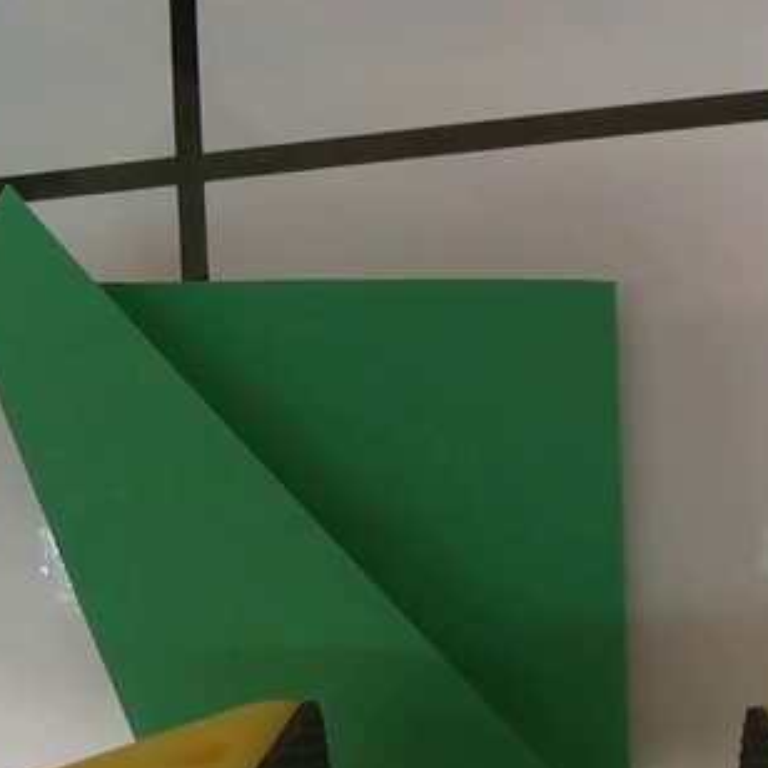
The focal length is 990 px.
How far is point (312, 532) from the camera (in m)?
0.109
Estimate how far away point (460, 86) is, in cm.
13.1
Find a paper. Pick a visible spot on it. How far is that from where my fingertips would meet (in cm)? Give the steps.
Where the fingertips would meet: pixel (533, 749), depth ≈ 9.4 cm
Paper: pixel (332, 494), depth ≈ 12.5 cm
Forward = object depth − fingertip depth = 12.5 − 9.4 = 3.1 cm
Right of the fingertips ≈ -2.5 cm
Down from the fingertips ≈ -2.1 cm
Distance = √(forward² + right² + down²) = √(3.1² + (-2.5)² + (-2.1)²) = 4.5 cm
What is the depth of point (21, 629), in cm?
13.4
